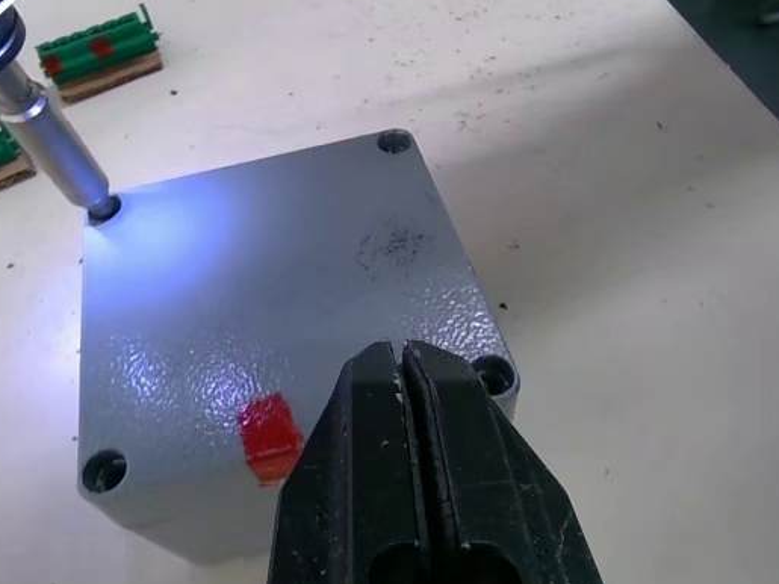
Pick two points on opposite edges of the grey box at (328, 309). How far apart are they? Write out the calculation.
Physical size ≈ 7.7 cm
Edges: (81, 421), (462, 250)
Size in the image = sqrt((462 - 81)^2 + (421 - 250)^2) = 418 px
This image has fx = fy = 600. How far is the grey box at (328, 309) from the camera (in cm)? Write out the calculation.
Distance = focal length * physical size / size in the image = 600 * 7.7 / 418 = 11.1 cm
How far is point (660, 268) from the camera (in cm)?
17.7
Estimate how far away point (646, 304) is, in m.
0.17
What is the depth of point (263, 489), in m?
0.11
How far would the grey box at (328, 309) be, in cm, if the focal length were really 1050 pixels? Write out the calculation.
Distance = focal length * physical size / size in the image = 1050 * 7.7 / 418 = 19.3 cm
